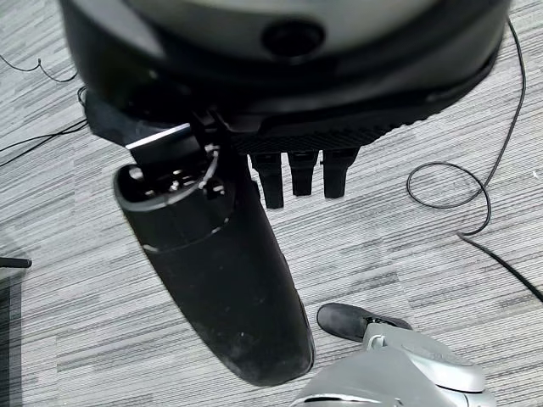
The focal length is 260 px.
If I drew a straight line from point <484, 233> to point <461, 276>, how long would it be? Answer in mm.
106 millimeters
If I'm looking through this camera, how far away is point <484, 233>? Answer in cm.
55.1 centimeters
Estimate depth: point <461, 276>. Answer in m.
0.546 meters
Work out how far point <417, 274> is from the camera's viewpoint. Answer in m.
0.567 meters
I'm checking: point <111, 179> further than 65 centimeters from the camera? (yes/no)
Yes
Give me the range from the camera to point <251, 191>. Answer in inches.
2.8 inches
